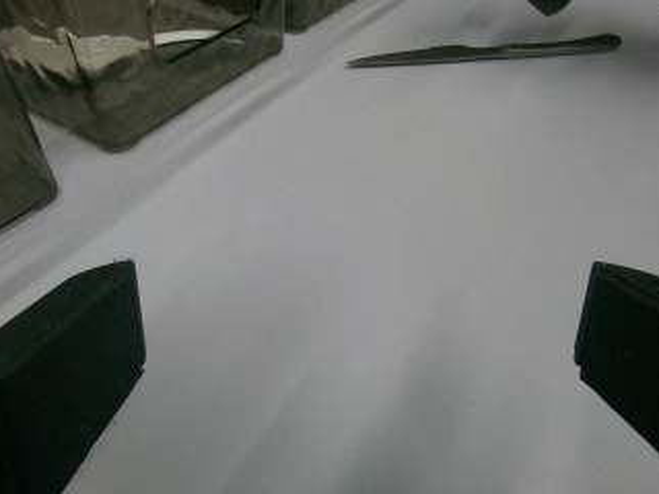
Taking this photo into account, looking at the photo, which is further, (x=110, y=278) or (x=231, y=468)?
(x=231, y=468)

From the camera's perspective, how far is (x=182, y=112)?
0.241 meters

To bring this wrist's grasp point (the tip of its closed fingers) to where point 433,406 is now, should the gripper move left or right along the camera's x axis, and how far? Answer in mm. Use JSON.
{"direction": "right", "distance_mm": 25}

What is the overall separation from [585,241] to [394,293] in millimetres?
96

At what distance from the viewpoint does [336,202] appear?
0.666 ft

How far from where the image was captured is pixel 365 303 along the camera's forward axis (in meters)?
0.167

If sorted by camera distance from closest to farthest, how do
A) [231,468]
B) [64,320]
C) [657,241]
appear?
[64,320], [231,468], [657,241]

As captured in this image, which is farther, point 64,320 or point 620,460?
point 620,460

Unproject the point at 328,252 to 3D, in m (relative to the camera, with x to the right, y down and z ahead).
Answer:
(-0.001, 0.002, 0.183)

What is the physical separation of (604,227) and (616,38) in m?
0.237

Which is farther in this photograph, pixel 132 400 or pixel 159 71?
pixel 159 71

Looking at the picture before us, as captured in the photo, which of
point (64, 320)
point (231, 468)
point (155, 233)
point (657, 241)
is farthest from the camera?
point (657, 241)

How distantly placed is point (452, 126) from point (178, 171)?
15.2 cm

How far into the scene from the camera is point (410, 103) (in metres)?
0.268

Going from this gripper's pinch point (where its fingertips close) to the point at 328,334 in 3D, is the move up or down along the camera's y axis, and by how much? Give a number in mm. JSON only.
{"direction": "down", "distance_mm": 24}

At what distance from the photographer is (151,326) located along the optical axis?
153 mm

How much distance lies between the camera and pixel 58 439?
2.51 inches

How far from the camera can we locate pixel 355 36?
326 mm

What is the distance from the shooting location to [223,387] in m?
0.140

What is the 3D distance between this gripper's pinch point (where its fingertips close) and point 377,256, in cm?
7.2

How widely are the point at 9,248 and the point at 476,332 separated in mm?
182

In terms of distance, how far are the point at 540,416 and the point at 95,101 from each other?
0.699 ft

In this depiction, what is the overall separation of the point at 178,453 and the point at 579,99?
0.304 metres

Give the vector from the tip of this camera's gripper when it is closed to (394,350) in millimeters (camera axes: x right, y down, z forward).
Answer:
(15, 29, 42)

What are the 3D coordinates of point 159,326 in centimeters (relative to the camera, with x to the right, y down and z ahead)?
(-5.9, 2.8, 15.3)

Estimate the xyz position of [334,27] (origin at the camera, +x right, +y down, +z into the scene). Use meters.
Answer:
(0.004, -0.164, 0.332)

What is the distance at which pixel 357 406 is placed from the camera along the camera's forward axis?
0.140 m
